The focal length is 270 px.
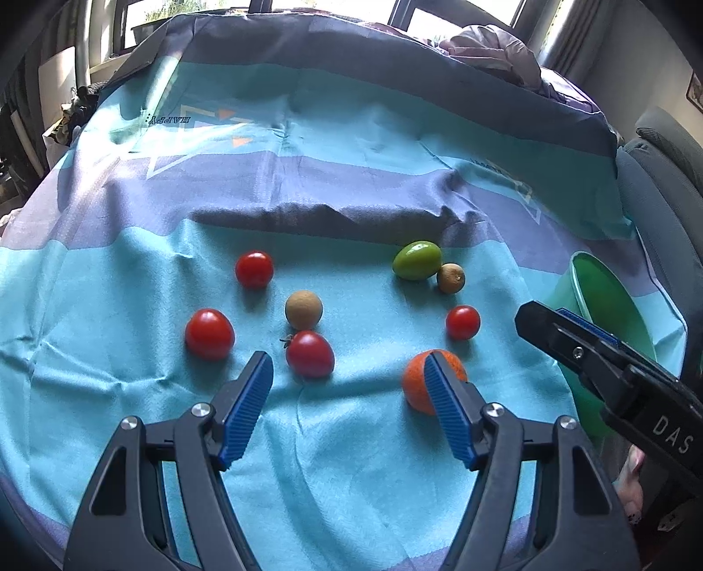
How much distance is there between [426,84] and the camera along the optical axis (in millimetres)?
426

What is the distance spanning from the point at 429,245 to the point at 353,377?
12.7cm

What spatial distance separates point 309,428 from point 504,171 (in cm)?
60.6

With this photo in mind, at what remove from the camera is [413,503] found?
12.4cm

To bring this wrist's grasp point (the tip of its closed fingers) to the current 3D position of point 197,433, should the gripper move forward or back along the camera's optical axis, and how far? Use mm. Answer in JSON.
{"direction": "back", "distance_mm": 71}

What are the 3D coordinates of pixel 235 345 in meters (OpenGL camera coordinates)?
(-0.078, -0.038, -0.164)

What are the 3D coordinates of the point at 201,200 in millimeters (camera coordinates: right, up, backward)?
(-150, 87, -227)

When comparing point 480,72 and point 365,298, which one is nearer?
point 365,298

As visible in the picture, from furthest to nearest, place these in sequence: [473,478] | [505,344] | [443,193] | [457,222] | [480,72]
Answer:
[480,72] → [443,193] → [457,222] → [505,344] → [473,478]

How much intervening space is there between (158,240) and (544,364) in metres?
0.323

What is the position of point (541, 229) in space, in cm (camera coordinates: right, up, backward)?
(32.6, 9.9, -37.4)

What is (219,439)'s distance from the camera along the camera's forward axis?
0.209ft

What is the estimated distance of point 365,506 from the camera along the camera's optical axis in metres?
0.115

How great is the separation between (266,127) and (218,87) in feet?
0.485

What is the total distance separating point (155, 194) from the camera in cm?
21.6

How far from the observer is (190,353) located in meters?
0.140

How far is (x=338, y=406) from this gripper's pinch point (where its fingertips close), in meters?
0.045

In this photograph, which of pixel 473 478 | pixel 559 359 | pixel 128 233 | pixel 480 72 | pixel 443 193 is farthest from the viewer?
pixel 480 72

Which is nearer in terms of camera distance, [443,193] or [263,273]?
[263,273]

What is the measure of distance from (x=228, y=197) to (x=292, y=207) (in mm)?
78

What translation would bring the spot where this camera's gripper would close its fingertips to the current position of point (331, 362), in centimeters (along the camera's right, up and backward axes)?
(-1.2, -1.1, -2.9)

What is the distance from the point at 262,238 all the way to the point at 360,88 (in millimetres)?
393

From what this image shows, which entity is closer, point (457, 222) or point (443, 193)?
point (457, 222)

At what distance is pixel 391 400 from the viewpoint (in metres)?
0.166

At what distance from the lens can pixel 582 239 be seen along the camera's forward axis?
0.464 metres

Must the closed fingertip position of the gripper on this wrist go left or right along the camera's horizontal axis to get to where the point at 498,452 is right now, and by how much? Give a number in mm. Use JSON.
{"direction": "right", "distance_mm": 39}

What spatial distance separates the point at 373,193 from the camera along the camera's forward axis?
29.5cm
